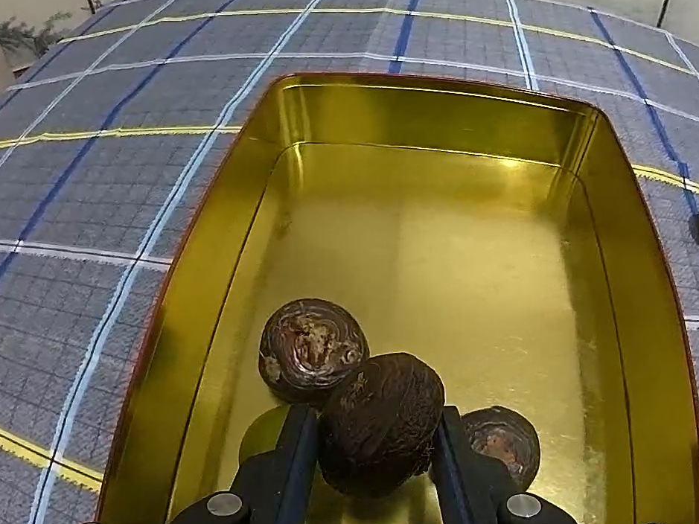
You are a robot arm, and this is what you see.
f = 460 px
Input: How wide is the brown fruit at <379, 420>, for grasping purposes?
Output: ~2.9 centimetres.
